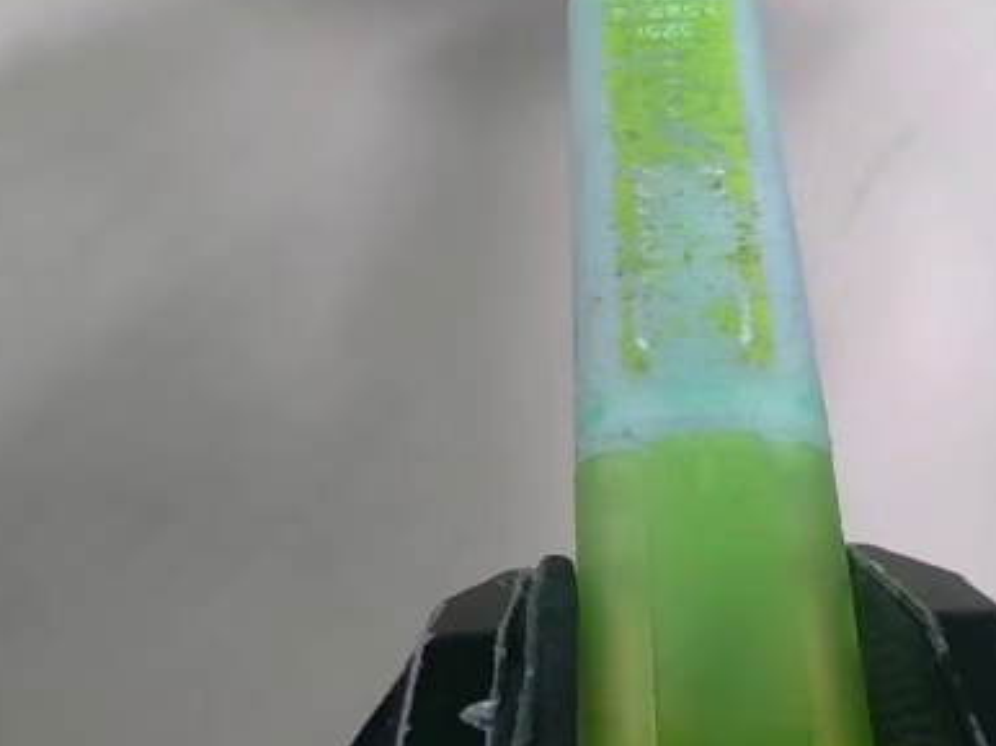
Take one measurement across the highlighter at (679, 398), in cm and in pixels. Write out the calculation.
Real span ≈ 2.3 cm
Endpoints: (576, 402), (821, 394)
Span in the image = √((821 - 576)² + (402 - 394)²) = 245 px
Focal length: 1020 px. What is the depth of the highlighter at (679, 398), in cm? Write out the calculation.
Distance = focal length · real span / span in the image = 1020 · 2.3 / 245 = 9.6 cm
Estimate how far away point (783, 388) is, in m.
0.096
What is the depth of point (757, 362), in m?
0.097
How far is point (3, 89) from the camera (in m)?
0.199
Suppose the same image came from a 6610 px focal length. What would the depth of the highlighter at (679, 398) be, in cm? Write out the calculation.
Distance = focal length · real span / span in the image = 6610 · 2.3 / 245 = 62.1 cm
